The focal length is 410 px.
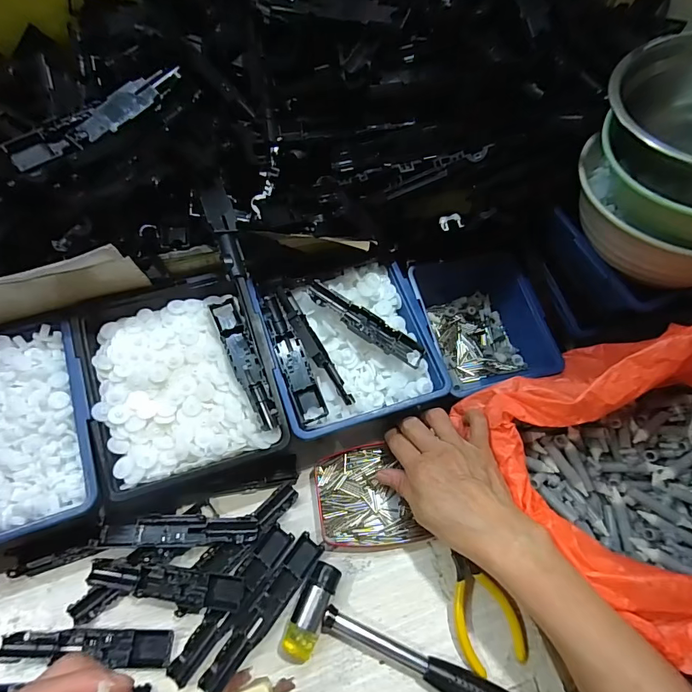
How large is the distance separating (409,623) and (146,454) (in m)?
0.24

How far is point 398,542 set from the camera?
0.34 metres

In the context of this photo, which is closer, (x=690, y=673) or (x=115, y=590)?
(x=690, y=673)

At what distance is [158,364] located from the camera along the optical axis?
1.113 feet

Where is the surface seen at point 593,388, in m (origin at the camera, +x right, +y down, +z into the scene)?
(0.184, 0.032, 0.308)

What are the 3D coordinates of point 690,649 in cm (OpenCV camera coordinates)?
(22.0, 19.4, 26.5)

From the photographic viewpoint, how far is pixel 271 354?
351mm

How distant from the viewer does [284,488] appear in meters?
0.36

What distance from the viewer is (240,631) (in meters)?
0.31

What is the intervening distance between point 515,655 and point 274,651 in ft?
0.60

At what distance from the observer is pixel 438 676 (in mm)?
294

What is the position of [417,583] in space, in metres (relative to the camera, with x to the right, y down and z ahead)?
(0.058, 0.192, 0.335)

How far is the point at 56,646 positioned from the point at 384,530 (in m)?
0.25

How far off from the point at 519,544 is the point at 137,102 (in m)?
0.44

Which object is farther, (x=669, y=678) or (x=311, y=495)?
(x=311, y=495)

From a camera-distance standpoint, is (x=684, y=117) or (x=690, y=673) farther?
(x=684, y=117)

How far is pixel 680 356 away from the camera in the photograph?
0.972ft

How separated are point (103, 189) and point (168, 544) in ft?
0.90

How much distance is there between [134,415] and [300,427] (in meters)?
0.13

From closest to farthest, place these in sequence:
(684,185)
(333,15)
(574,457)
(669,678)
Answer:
(669,678)
(684,185)
(333,15)
(574,457)

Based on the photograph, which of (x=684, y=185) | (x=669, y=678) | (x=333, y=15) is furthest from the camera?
(x=333, y=15)

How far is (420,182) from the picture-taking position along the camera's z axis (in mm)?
349

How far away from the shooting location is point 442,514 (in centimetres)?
30.2
